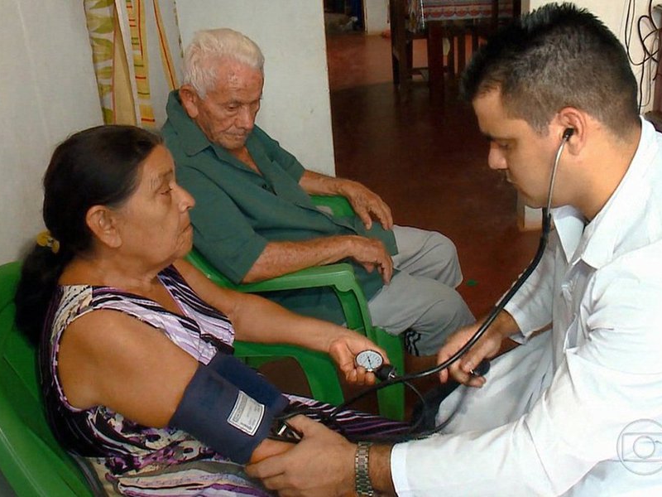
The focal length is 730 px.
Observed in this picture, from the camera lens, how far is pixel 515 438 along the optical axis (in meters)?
1.01

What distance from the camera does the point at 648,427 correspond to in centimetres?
98

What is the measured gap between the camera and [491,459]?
1.03 metres

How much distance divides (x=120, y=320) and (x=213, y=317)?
1.11ft

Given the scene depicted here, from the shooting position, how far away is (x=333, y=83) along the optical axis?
6245 mm

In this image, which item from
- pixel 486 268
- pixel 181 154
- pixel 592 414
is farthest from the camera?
pixel 486 268

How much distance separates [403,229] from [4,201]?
128cm

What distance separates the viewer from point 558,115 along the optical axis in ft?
3.40

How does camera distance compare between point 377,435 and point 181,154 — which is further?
point 181,154

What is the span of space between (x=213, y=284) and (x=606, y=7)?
202 cm

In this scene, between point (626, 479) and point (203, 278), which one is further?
point (203, 278)

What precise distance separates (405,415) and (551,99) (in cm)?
127

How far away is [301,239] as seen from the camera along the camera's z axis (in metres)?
2.01

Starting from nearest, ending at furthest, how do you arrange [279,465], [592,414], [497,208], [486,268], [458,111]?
[592,414] < [279,465] < [486,268] < [497,208] < [458,111]

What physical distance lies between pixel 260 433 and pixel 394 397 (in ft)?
2.57

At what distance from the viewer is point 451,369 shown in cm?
142

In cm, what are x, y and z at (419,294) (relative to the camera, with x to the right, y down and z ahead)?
(25, 13, 204)

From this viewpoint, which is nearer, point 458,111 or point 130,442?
point 130,442

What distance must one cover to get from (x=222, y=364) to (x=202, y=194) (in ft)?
2.04

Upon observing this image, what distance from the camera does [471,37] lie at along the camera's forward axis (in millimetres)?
6299

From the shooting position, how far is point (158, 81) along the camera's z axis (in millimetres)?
2643

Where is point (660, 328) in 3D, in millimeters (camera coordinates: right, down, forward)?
(420, 102, 916)

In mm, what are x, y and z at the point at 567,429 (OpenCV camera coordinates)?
(314, 241, 962)
